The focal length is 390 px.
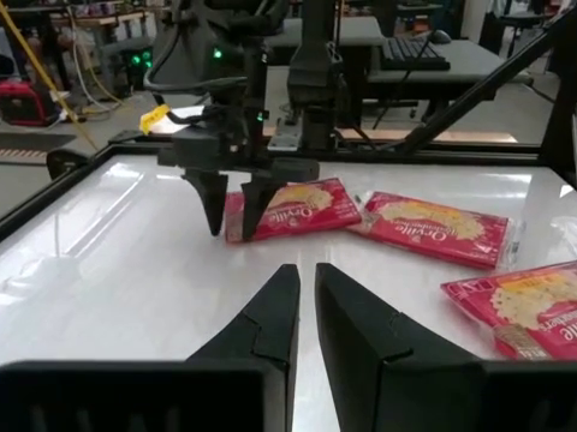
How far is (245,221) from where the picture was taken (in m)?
0.424

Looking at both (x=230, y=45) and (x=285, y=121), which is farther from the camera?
(x=285, y=121)

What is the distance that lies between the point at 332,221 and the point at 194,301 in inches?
7.36

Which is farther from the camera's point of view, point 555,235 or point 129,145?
point 129,145

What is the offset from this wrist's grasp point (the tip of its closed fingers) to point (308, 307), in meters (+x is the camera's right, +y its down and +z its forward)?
(0.013, 0.065, 0.253)

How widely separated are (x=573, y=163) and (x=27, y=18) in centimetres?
471.6

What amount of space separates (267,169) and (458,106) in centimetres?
37.0

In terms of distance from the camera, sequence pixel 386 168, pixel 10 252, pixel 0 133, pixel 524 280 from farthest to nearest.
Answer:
pixel 0 133
pixel 386 168
pixel 10 252
pixel 524 280

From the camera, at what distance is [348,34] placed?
93.2 cm

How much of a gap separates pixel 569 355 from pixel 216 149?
1.047 feet

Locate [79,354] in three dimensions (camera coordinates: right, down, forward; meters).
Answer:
(-0.175, 0.116, 0.315)

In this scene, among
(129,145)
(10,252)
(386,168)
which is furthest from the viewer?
(129,145)

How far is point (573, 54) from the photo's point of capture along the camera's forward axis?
1.773ft

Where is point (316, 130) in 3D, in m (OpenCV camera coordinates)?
(0.045, -0.140, 0.640)

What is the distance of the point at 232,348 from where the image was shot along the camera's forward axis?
6.2 centimetres

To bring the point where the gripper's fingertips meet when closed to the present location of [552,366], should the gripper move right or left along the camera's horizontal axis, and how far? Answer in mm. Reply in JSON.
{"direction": "right", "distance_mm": 19}

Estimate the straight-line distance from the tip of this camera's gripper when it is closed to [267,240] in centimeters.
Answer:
35.0

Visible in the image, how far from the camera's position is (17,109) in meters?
3.590

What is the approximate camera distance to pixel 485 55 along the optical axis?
1077mm

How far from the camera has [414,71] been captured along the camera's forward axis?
0.928 metres

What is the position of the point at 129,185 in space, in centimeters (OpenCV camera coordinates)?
(-24.7, -4.7, 59.0)

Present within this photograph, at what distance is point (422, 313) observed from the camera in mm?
354

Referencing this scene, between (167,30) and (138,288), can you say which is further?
(138,288)

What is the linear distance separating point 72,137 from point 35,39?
1.462 metres

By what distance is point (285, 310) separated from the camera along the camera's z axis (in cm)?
7.6

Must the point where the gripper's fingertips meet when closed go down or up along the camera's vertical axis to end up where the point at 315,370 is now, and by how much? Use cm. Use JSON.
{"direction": "down", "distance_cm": 10.2}

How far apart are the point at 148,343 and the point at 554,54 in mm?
630
